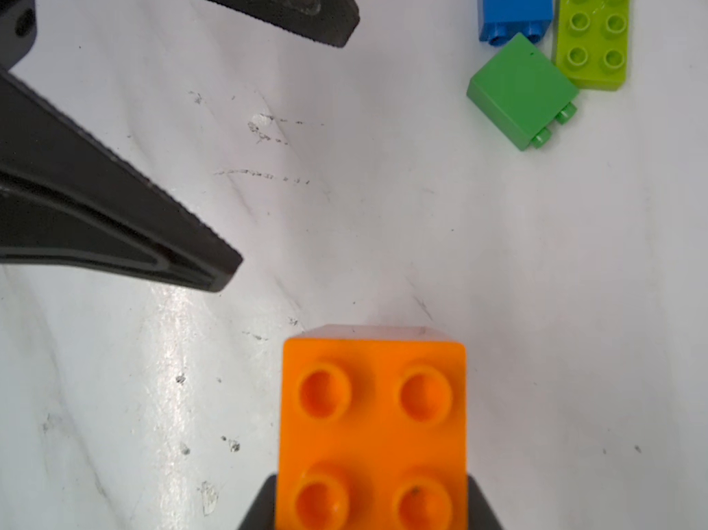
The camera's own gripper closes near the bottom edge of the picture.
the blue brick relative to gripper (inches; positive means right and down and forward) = 2.6, -3.4, 6.9
